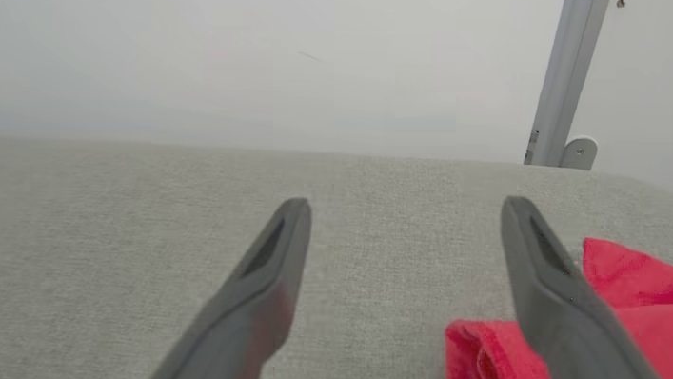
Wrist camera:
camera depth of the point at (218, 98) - 0.54 m.
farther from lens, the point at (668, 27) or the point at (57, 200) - The point at (668, 27).
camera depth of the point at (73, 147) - 0.43 m.
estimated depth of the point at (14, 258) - 0.33 m.
